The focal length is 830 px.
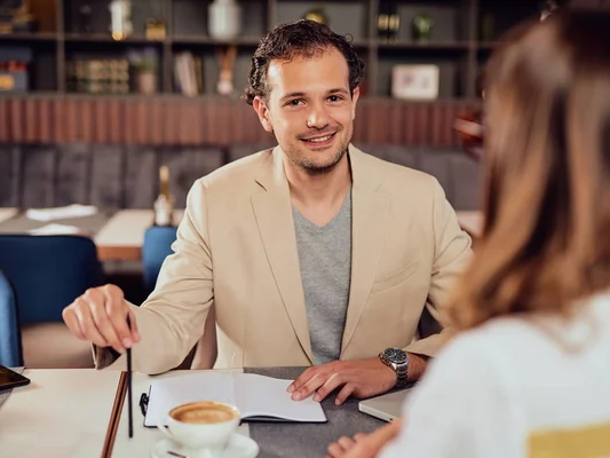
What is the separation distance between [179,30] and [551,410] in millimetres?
5007

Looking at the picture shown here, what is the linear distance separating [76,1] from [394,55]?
206cm

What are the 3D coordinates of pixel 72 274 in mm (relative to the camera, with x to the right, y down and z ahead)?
(-669, 130, 2403)

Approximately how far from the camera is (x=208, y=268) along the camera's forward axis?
181 cm

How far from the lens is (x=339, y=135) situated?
1865mm

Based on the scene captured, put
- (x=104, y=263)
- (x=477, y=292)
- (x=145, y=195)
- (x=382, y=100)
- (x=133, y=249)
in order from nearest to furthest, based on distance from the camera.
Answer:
(x=477, y=292) → (x=133, y=249) → (x=104, y=263) → (x=145, y=195) → (x=382, y=100)

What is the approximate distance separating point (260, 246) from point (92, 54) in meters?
3.94

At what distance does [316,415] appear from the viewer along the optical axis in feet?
4.20

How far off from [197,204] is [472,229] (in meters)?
1.73

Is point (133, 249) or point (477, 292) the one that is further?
point (133, 249)

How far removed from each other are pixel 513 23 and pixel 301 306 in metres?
4.30

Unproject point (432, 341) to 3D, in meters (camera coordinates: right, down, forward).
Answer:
(0.25, 0.22, 1.62)

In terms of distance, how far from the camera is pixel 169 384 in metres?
1.41

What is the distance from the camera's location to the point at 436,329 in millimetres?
2690

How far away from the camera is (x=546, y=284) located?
2.30ft

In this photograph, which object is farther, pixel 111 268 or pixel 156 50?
pixel 156 50

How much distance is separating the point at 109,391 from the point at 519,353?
0.89m

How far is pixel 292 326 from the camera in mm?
1779

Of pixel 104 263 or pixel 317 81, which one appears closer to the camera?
pixel 317 81

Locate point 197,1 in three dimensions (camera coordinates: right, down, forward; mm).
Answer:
(-689, -1454, 5335)

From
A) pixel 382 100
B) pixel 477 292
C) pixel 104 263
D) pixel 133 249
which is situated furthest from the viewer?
pixel 382 100

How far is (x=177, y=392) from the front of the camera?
4.50ft

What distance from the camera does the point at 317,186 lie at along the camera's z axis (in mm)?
1868
